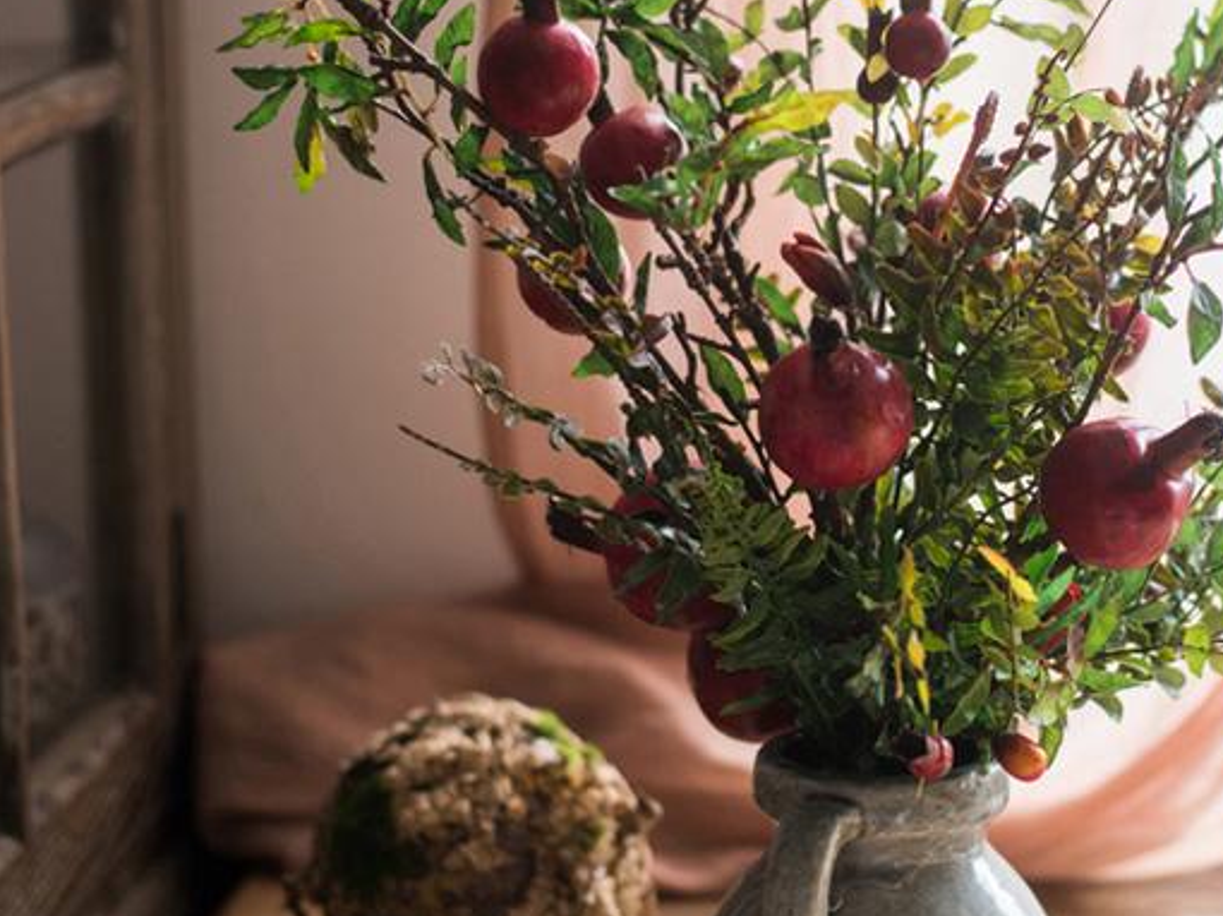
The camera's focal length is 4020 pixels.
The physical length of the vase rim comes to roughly 0.07 m.
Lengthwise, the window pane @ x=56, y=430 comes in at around 0.22 m.
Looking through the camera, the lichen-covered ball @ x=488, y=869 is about 1.39 m away.
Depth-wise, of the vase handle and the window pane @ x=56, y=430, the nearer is the vase handle.
